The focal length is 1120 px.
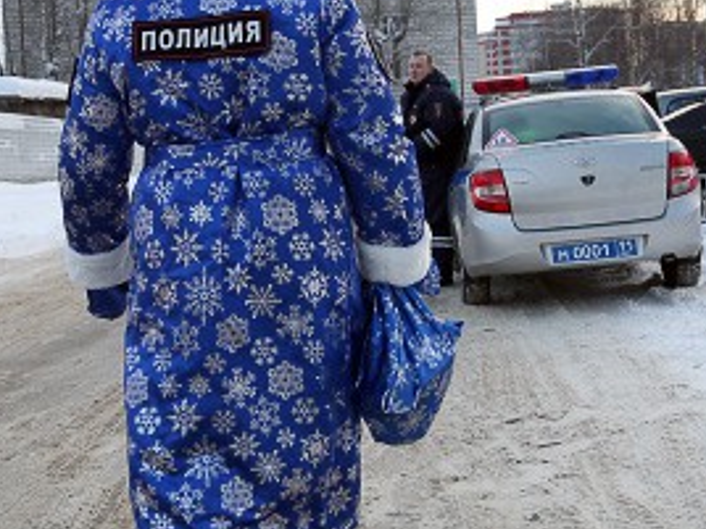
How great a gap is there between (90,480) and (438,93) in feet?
19.4

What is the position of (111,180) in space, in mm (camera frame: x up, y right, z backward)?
(195, -560, -2567)

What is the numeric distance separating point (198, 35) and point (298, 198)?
1.36 feet

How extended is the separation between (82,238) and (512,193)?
561cm

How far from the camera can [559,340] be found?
6835mm

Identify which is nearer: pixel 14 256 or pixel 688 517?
pixel 688 517

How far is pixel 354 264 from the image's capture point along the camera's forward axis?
2.57 m

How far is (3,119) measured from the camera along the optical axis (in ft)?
82.6

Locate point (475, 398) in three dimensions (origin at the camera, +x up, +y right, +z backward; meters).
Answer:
(-0.62, 0.56, -5.39)

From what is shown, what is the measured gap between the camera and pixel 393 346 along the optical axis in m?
2.54

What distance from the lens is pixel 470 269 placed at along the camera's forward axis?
323 inches

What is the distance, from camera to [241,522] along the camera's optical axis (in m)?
2.41

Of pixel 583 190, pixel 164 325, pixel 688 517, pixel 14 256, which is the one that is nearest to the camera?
pixel 164 325

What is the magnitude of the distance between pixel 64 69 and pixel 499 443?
130 ft

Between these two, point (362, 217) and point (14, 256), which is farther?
point (14, 256)

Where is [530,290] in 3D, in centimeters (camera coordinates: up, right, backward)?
(-20, 138, -904)

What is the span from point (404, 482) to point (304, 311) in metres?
1.82

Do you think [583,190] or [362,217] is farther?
[583,190]

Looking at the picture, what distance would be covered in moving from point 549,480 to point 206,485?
1997 mm

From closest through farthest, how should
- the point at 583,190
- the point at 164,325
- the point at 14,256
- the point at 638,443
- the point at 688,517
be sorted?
the point at 164,325, the point at 688,517, the point at 638,443, the point at 583,190, the point at 14,256

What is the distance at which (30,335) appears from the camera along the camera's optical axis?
298 inches

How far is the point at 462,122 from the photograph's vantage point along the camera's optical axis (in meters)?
9.54

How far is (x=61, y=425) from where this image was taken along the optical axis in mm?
5063
